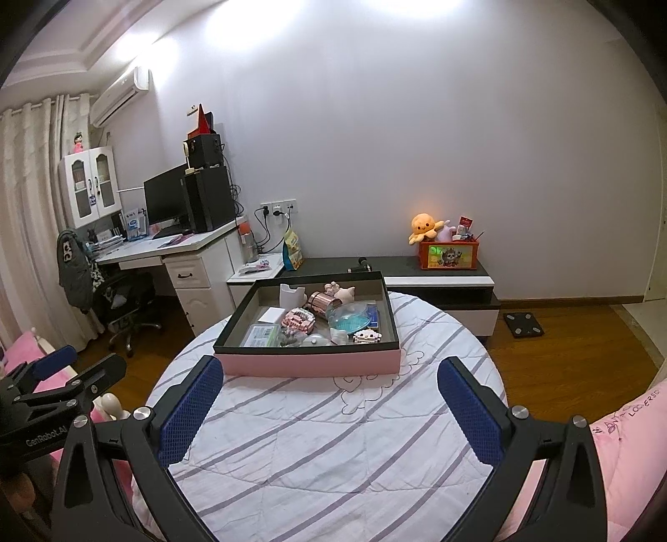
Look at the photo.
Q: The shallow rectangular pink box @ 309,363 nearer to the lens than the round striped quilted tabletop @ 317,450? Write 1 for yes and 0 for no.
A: 0
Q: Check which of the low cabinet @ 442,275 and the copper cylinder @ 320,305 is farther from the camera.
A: low cabinet
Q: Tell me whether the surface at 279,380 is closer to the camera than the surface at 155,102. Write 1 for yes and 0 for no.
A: 1
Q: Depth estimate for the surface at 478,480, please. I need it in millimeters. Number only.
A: 176
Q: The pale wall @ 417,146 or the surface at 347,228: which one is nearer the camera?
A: pale wall @ 417,146
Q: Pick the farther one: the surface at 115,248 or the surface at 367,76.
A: surface at 115,248
